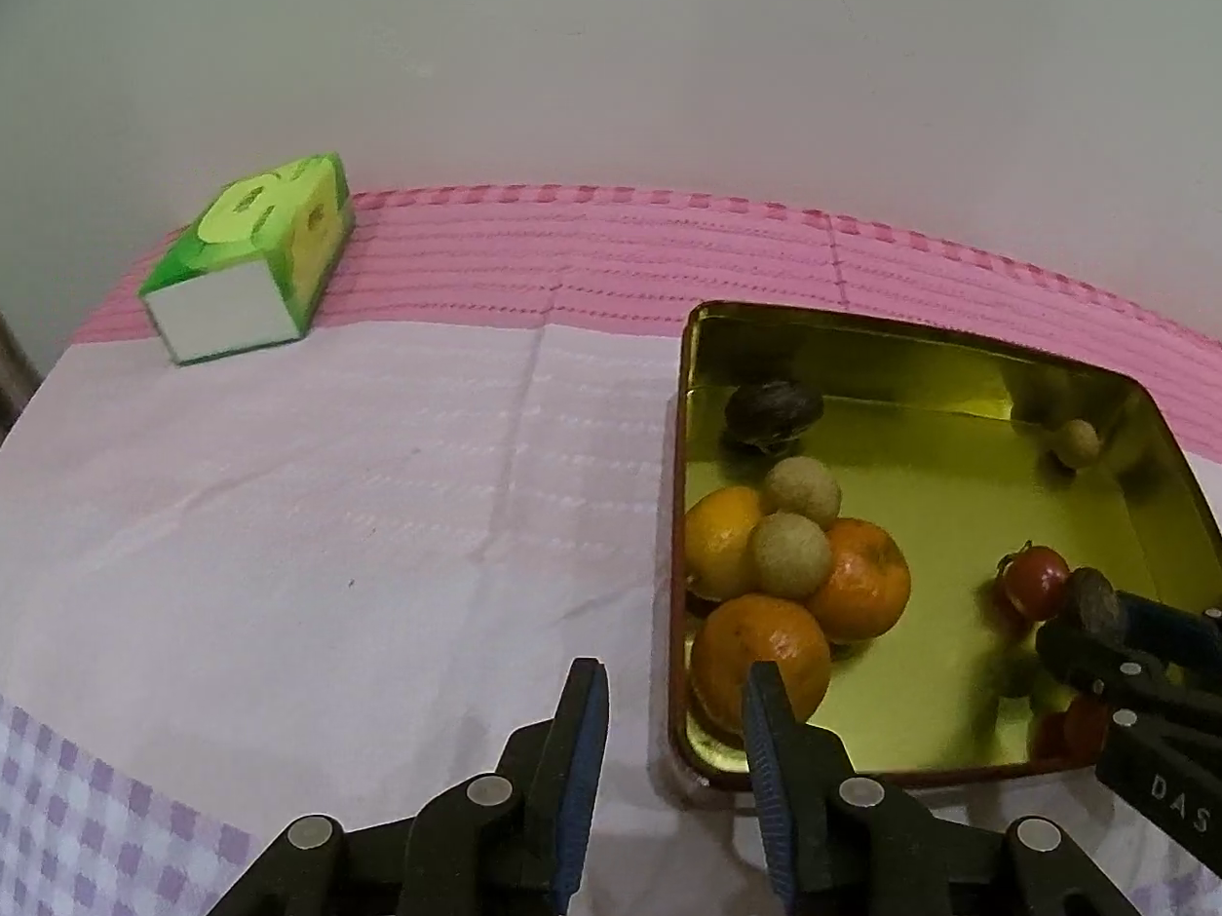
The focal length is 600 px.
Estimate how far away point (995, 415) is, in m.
0.265
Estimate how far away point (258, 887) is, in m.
0.049
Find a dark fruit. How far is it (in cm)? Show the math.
Position in the image: (767, 417)
Edges: (724, 416), (821, 416)
Size in pixels = 821 - 724 = 97 px
Real size ≈ 3.8 cm
Distance = focal length · real size / size in pixels = 600 · 3.8 / 97 = 23.5 cm
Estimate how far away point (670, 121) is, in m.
0.325
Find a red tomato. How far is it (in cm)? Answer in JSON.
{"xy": [1033, 575], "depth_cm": 19.4}
